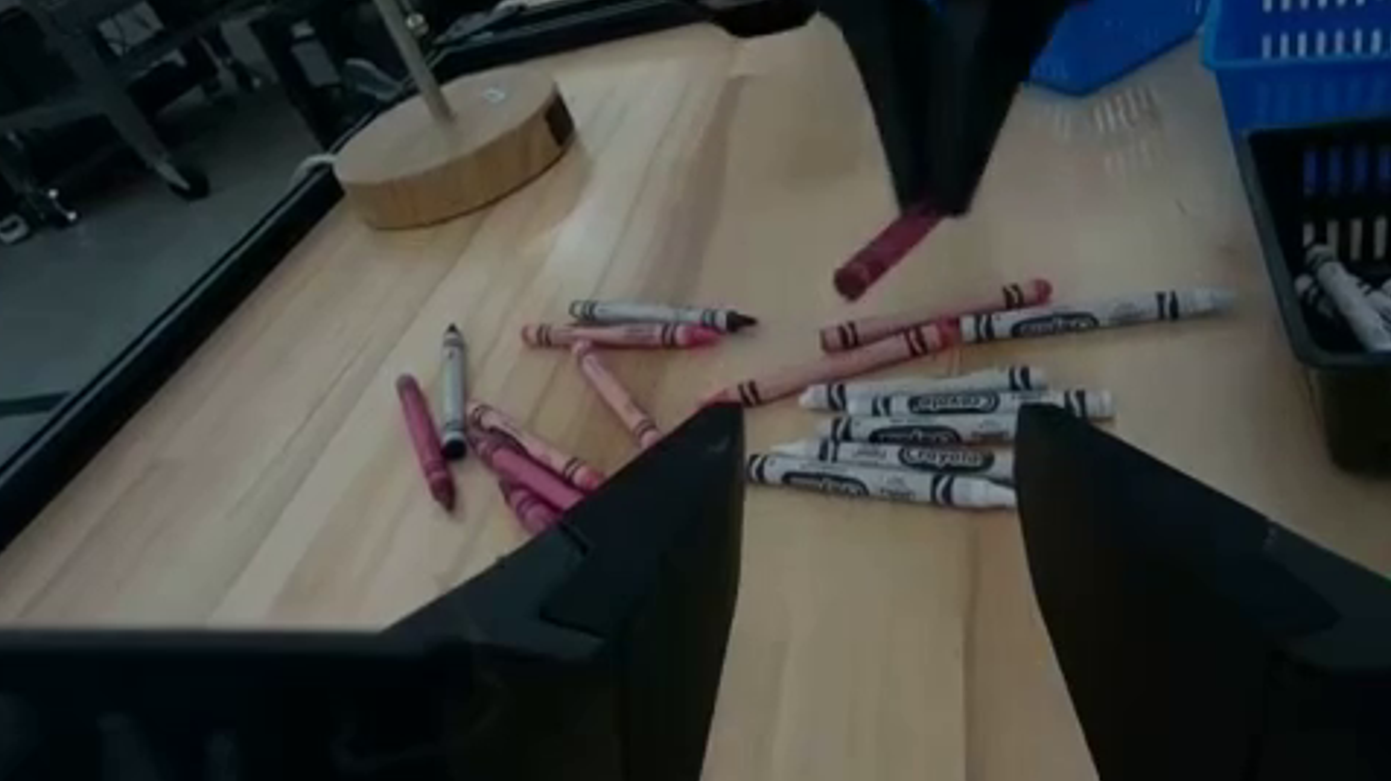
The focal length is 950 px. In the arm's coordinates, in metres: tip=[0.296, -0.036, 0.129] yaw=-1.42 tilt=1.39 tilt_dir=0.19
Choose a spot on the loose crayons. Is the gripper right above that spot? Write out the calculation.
Loose crayons: pixel (943, 397)
Spot straight below the gripper: below the image
Error right in the image: about 0.009 m
Error up in the image: about 0.157 m
Image right, in the arm's axes = (cos(yaw), sin(yaw)) = (cos(-1.42), sin(-1.42)) = (0.150, -0.989)
Image up, in the arm's axes = (-sin(yaw), cos(yaw)) = (0.989, 0.150)
Move = error right * image right + error up * image up = 0.009 * (0.150, -0.989) + 0.157 * (0.989, 0.150) = (0.157, 0.015) m
New position = tip + move = (0.296, -0.036) + (0.157, 0.015) = (0.453, -0.021) m
Length of the move = sqrt(0.157^2 + 0.015^2) = 0.158 m
Lined up (within 0.02 m)? 0.158 >= 0.02, so no
